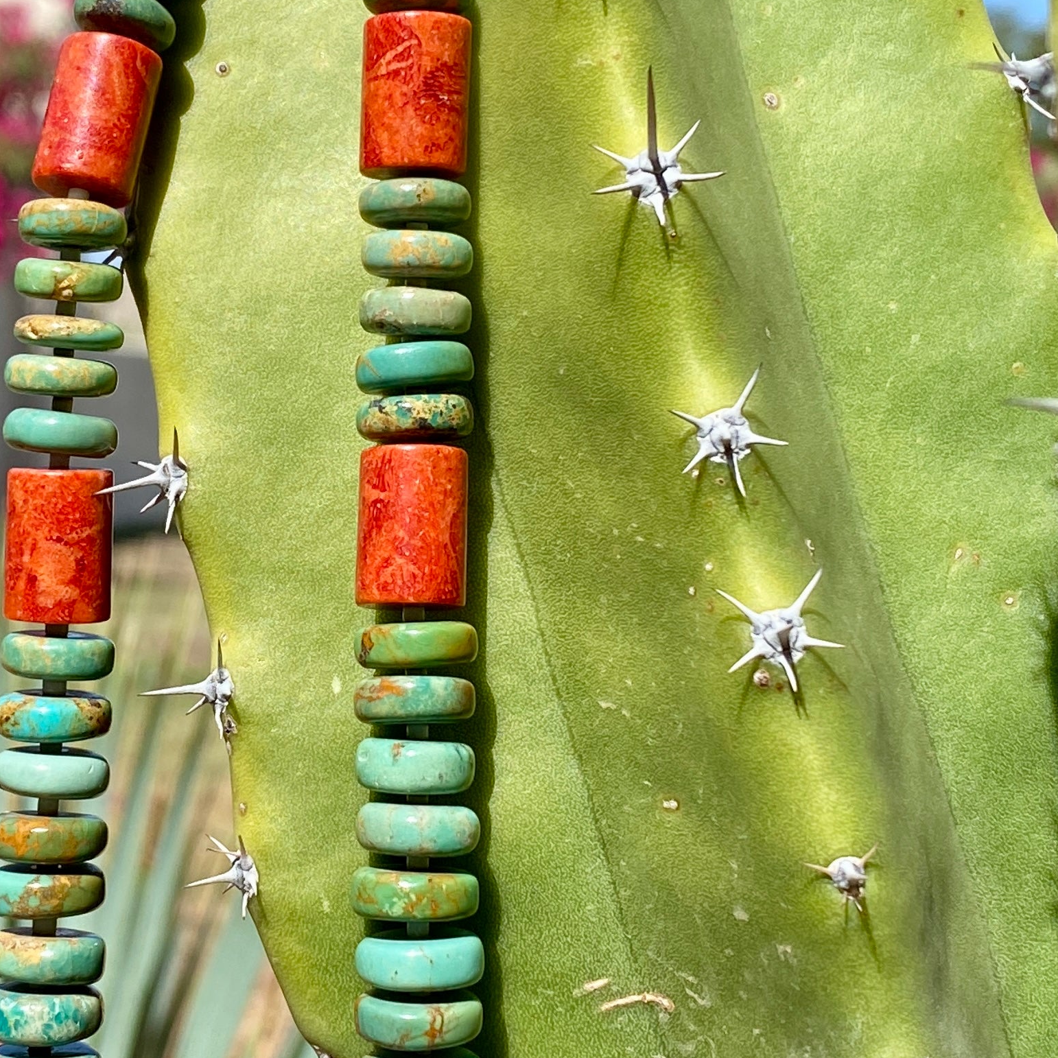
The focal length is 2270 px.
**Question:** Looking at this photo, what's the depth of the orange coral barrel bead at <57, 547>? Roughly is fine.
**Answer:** approximately 22 cm

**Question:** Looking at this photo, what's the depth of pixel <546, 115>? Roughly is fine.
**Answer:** approximately 20 cm

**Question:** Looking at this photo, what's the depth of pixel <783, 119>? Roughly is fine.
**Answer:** approximately 22 cm

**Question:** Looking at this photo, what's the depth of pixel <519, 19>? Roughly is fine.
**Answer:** approximately 20 cm

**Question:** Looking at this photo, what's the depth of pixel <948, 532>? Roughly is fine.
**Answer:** approximately 21 cm

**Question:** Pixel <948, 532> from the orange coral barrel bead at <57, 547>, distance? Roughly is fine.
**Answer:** approximately 8 cm

